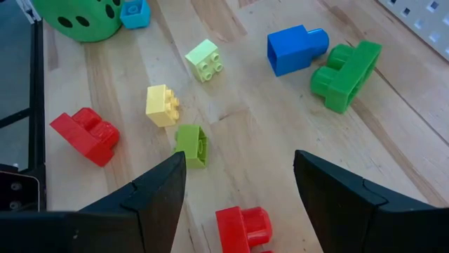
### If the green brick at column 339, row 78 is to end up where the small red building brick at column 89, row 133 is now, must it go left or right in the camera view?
Left

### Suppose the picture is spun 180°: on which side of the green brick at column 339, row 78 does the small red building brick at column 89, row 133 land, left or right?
Right

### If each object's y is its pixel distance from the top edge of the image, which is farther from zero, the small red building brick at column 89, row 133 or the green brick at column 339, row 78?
The small red building brick

